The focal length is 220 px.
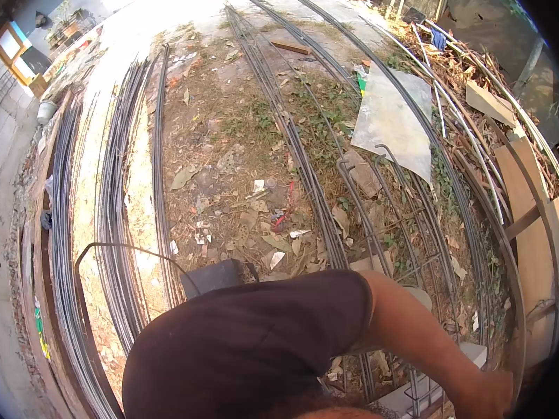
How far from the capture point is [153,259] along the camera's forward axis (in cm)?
79.5

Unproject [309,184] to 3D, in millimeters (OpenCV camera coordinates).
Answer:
(116, -99, 837)

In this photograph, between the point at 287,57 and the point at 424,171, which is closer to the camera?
the point at 424,171

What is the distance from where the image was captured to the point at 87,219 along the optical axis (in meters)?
0.84

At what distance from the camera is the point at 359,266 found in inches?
28.38

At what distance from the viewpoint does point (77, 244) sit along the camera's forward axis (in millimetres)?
792

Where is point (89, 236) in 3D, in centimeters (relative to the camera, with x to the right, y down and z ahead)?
(-101.3, 15.4, 81.2)

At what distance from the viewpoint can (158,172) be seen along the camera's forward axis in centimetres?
88.8

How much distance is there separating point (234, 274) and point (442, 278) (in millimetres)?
882

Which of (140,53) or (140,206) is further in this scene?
(140,53)

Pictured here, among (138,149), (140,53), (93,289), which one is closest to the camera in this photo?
(93,289)

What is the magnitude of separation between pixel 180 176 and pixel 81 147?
3.335 feet

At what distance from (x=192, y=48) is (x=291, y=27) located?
2.524 feet

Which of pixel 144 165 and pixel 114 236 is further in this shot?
pixel 144 165

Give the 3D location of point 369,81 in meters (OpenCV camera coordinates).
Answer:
(0.527, -0.707, 0.975)

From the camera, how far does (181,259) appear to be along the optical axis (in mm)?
801

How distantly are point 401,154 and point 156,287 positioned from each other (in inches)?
47.89

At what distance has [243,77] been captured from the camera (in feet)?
3.34

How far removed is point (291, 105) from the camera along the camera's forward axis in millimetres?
944

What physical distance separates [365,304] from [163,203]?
35.37 inches

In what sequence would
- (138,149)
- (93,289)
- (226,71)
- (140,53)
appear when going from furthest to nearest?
(140,53)
(226,71)
(138,149)
(93,289)

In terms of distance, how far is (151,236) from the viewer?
82.4 centimetres

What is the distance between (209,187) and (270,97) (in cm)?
53.6
